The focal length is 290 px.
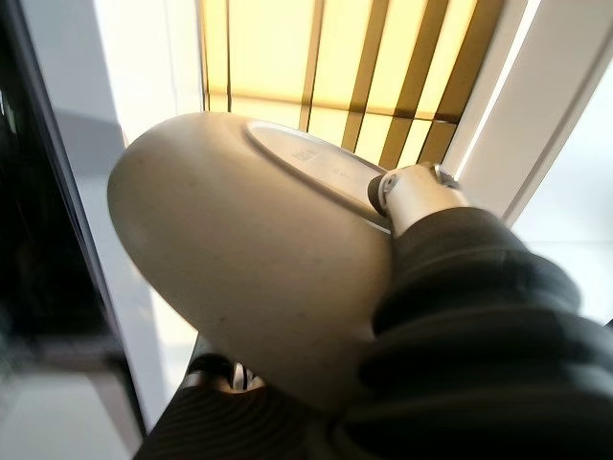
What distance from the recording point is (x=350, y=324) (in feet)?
0.24

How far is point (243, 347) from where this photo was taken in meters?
0.08

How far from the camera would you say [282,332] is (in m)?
0.07

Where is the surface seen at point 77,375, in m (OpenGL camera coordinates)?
(-0.284, -0.182, -0.374)

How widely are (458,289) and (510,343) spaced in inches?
0.47

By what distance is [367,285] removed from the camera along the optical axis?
0.248ft

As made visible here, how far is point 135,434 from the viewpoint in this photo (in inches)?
18.03

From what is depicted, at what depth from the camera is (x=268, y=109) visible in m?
0.79

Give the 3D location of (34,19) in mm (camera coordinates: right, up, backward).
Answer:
(-156, 127, -170)

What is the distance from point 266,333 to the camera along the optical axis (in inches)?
2.98

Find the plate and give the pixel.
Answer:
(240,241)

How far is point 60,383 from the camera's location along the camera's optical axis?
1.239 feet

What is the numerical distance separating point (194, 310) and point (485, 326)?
0.225 feet
